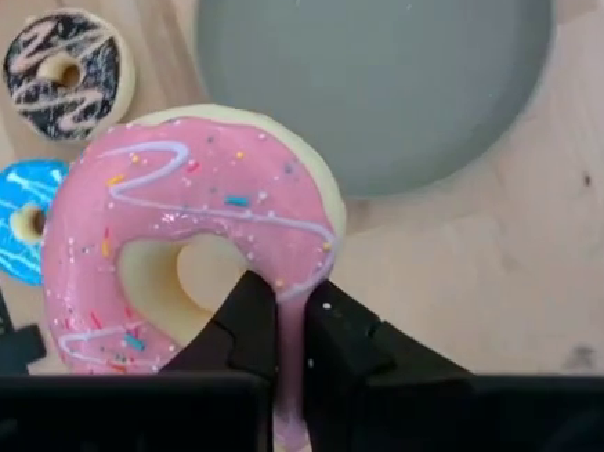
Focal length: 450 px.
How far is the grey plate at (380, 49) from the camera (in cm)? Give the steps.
True size ≈ 18.7 cm
Edge pixels: (202, 75), (538, 75)
Size in pixels = 538 - 202 = 336 px
Distance = focal length × true size / size in pixels = 450 × 18.7 / 336 = 25.0 cm
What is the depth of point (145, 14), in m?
0.285
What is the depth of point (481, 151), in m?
0.240
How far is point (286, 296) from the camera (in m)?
0.087
